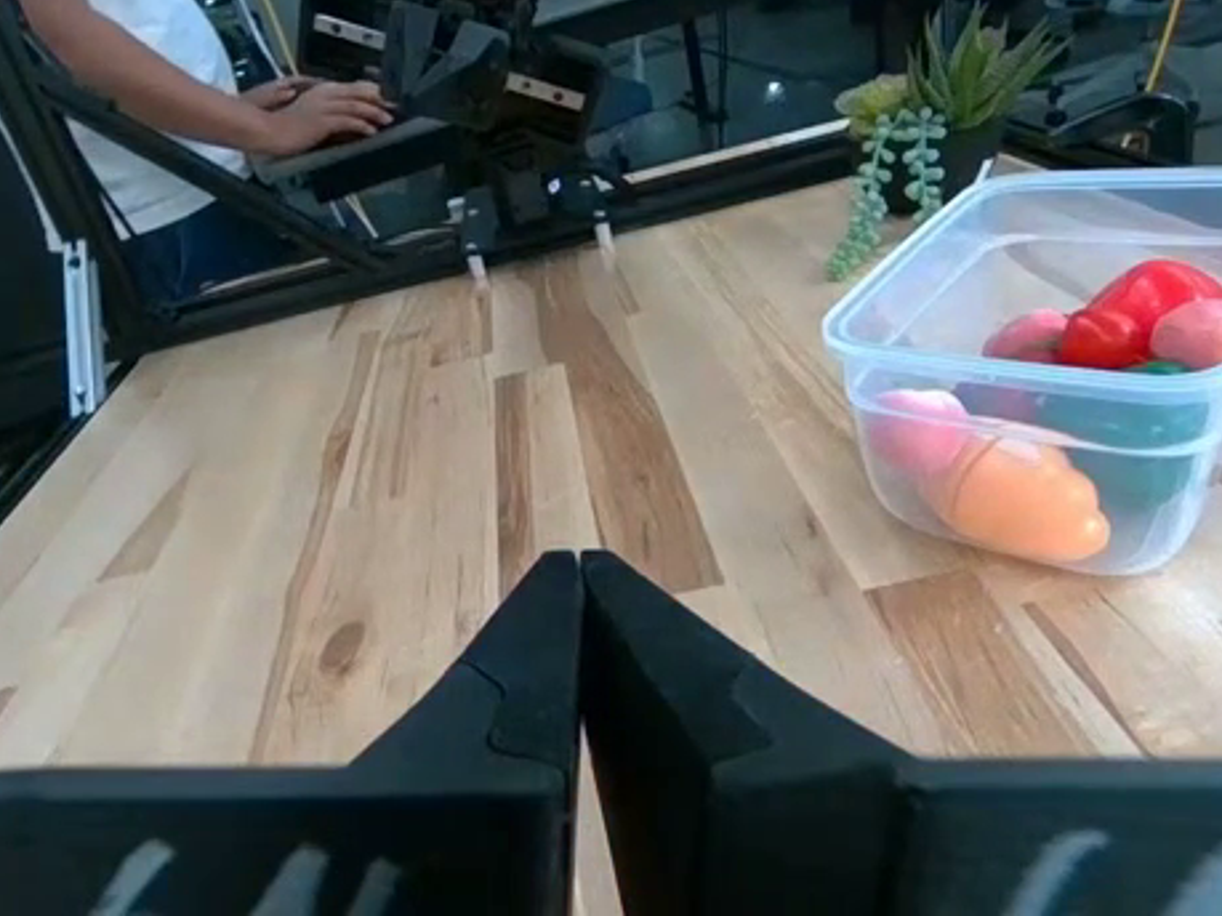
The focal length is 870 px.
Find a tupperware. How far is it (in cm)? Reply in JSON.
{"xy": [1039, 235], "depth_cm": 38.1}
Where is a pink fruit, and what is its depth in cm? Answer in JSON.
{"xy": [917, 446], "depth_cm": 29.5}
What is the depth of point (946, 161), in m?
0.564
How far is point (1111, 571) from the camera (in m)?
0.279
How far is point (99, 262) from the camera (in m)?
0.729
